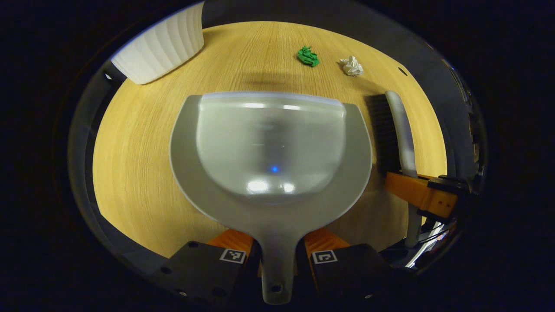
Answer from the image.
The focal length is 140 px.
Which is the closer of the two, the dustpan at (271,151) or point (315,69)?
The dustpan at (271,151) is nearer the lens.
Camera distance of the green scrap at (308,56)?
0.148 m or so.
How far is point (275,132) to the dustpan at (271,151)?
That's roughly 0.024 m.
Between point (264,65) and point (205,140), which is nearer the lens?
Point (205,140) is closer.
Could you estimate how far the white paper wad at (350,66) is from the camera?
The camera is 0.149 m from the white paper wad at (350,66).
Taking depth into account, what's the distance between the green scrap at (308,56) and point (315,69)?
~0.027 m
From this vantage point, how far off is point (279,79)?
Point (279,79) sits about 0.157 m away.
